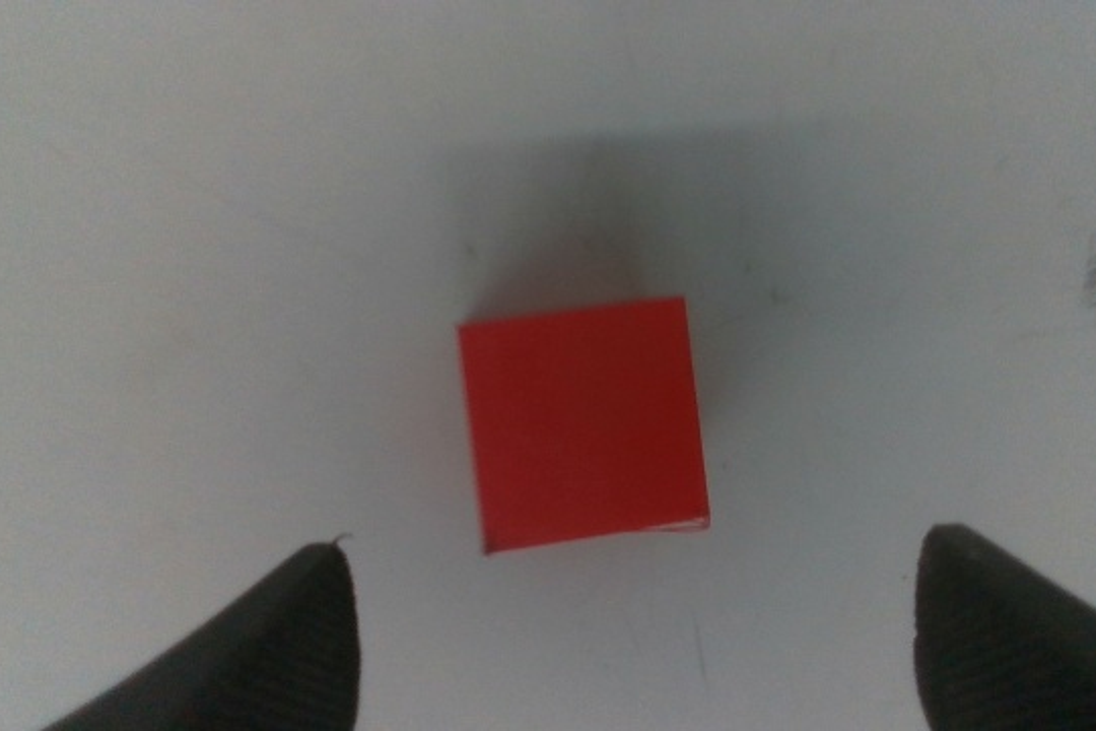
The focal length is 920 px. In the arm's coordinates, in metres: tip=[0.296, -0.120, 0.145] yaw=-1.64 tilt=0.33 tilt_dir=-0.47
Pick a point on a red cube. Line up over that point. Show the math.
Red cube: at (583, 425)
Spot straight below the gripper: (585, 477)
Error right in the image ≈ 0.000 m
Error up in the image ≈ 0.011 m
Image right, in the arm's axes = (cos(yaw), sin(yaw)) = (cos(-1.64), sin(-1.64)) = (-0.069, -0.998)
Image up, in the arm's axes = (-sin(yaw), cos(yaw)) = (0.998, -0.069)
Move = error right * image right + error up * image up = 0.000 * (-0.069, -0.998) + 0.011 * (0.998, -0.069) = (0.011, -0.001) m
Goal = tip + move = (0.296, -0.120) + (0.011, -0.001) = (0.307, -0.121) m
Distance to move = sqrt(0.011^2 + (-0.001)^2) = 0.011 m
Lined up already (within 0.02 m)? 0.011 < 0.02, so yes
